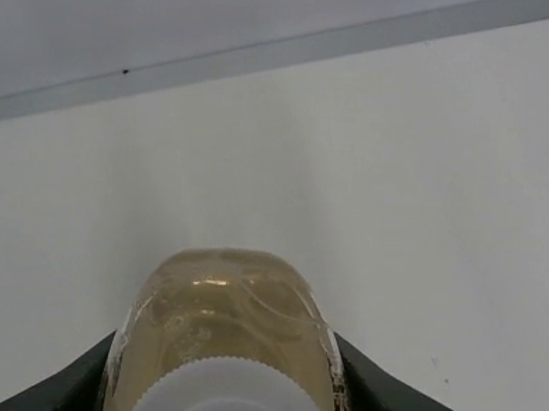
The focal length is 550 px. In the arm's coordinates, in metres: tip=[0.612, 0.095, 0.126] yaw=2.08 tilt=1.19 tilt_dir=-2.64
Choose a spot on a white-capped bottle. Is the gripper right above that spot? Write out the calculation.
White-capped bottle: pixel (223, 400)
Where the gripper would land: (228, 341)
Gap right in the picture ≈ -0.001 m
Gap up in the picture ≈ -0.021 m
Picture right, in the arm's axes = (cos(yaw), sin(yaw)) = (cos(2.08), sin(2.08)) = (-0.487, 0.873)
Picture up, in the arm's axes = (-sin(yaw), cos(yaw)) = (-0.873, -0.487)
Move = gap right × picture right + gap up × picture up = -0.001 × (-0.487, 0.873) + (-0.021) × (-0.873, -0.487) = (0.019, 0.009) m
New position = tip + move = (0.612, 0.095) + (0.019, 0.009) = (0.631, 0.104) m
Distance to move = √(0.019² + 0.009²) = 0.021 m
Lined up (within 0.02 m)? 0.021 ≥ 0.02, so no
